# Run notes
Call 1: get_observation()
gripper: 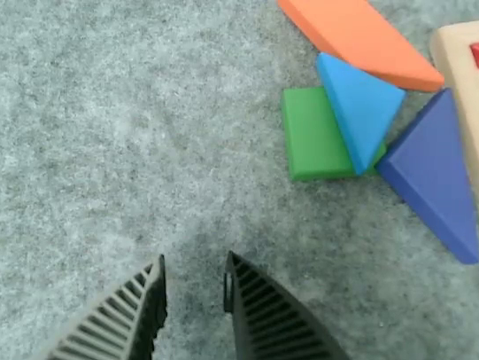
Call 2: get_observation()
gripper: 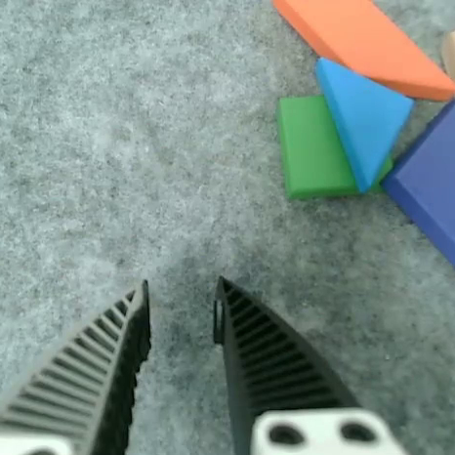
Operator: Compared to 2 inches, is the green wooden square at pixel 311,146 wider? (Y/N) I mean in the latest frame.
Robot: N
